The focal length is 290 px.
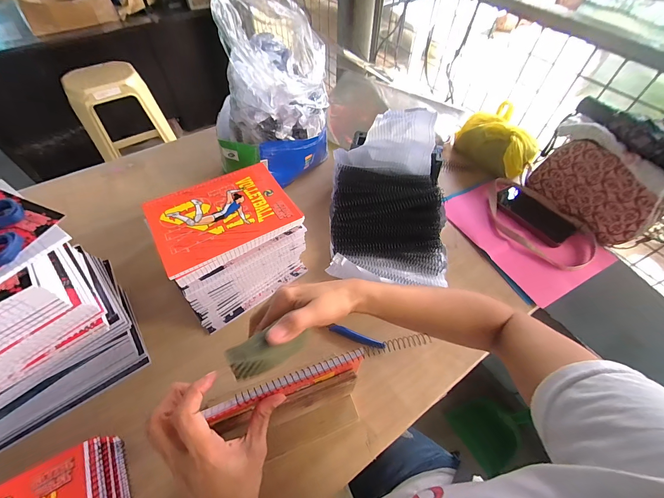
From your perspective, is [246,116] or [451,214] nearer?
[246,116]

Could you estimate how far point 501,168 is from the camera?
0.673 m

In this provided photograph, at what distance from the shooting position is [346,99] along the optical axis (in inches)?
37.55

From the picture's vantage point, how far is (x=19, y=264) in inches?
11.50

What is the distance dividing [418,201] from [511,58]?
43.2 cm

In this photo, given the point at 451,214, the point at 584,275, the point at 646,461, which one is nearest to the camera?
the point at 646,461

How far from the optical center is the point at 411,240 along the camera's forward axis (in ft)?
1.896

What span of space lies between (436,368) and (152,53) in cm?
258.1

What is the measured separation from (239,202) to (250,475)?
1.124ft

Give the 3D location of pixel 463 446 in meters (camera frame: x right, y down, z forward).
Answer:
(0.522, 0.783, 1.165)

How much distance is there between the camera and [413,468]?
0.511m

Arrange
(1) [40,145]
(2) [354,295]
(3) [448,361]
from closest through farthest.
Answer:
(2) [354,295]
(3) [448,361]
(1) [40,145]

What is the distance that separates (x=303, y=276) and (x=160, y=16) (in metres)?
2.139

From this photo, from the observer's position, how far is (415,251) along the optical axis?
574mm

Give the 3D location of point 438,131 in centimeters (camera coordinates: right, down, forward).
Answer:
(28.5, -31.6, 78.6)

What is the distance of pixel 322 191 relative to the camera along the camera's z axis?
2.191ft

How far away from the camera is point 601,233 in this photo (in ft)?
2.014

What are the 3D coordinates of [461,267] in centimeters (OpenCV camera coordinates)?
(24.6, 3.6, 55.8)

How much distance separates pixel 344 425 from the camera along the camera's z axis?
40.8 centimetres

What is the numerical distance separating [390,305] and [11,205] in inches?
16.98

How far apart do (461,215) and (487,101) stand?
1.069 ft

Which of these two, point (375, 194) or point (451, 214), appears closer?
point (375, 194)

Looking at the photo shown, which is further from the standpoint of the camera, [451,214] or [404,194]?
[451,214]
